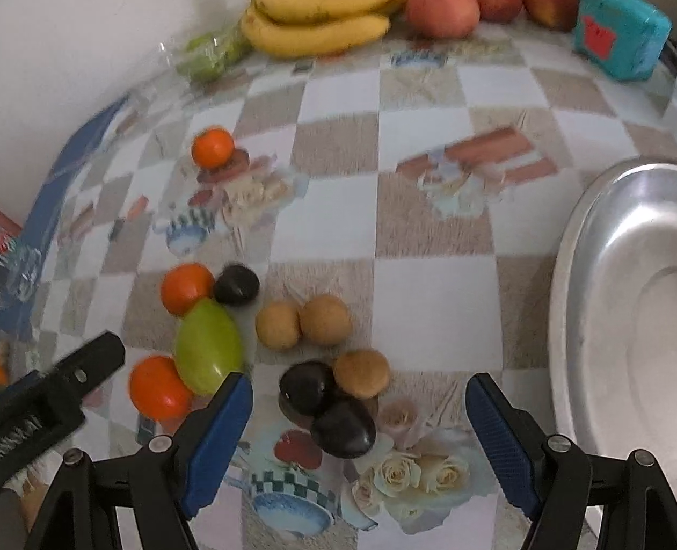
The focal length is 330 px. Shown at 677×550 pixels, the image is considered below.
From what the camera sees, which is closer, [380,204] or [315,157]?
[380,204]

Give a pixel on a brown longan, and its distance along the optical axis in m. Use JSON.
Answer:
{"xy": [361, 373], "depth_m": 0.142}

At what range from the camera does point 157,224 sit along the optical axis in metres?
0.257

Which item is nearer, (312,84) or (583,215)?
(583,215)

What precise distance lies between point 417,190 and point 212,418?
16.7cm

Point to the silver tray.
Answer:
(675, 351)

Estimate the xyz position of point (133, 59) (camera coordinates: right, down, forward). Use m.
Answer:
(-0.365, -0.381, 0.403)

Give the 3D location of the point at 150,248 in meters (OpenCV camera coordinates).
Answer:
(-0.161, -0.024, 0.249)

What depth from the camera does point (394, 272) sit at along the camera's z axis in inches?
7.00

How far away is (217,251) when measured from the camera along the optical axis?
22.1cm

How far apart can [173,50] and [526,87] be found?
0.486m

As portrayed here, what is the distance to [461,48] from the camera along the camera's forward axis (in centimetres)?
24.2

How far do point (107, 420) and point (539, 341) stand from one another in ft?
0.990

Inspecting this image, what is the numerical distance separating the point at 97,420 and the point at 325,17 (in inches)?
16.53

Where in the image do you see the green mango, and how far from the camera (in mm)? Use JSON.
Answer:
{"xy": [207, 345], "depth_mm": 156}

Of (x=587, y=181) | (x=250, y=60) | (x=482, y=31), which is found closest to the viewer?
(x=587, y=181)

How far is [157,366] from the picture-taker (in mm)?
165

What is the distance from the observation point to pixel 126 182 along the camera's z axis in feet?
0.999

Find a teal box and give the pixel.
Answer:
[621, 31]

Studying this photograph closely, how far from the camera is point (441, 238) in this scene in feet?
0.581

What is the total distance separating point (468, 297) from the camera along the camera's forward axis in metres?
0.160
